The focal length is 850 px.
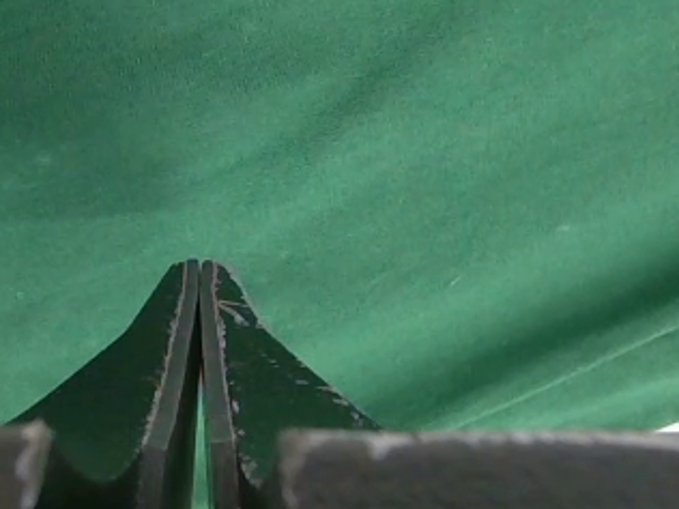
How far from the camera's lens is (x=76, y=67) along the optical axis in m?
0.139

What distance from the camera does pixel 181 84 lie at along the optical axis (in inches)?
5.81

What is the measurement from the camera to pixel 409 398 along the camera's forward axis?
0.211 m

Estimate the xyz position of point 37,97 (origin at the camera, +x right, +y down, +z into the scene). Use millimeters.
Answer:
(-52, -27, 139)

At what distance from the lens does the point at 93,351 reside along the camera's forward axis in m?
0.176

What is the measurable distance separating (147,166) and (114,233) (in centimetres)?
1.6

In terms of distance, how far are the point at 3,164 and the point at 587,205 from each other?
0.401 ft

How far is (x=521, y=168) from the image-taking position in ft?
0.597

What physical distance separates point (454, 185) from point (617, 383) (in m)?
0.082

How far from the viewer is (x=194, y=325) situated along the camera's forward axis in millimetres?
112

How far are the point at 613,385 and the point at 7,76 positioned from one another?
16.8 centimetres

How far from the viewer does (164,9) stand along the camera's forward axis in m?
0.139

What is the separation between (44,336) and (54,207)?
3.2cm

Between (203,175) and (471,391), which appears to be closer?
(203,175)

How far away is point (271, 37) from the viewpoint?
14.8 centimetres

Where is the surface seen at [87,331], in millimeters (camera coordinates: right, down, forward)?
(-53, 16, 172)

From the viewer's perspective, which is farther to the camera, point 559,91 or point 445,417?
point 445,417

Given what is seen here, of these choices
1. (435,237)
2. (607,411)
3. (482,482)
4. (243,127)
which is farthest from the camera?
(607,411)

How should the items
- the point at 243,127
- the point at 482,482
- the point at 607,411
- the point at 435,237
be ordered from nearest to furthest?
the point at 482,482 < the point at 243,127 < the point at 435,237 < the point at 607,411

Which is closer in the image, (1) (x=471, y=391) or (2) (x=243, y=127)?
(2) (x=243, y=127)

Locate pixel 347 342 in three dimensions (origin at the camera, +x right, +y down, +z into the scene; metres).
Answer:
(0.001, 0.019, 0.193)

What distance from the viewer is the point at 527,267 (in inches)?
7.65
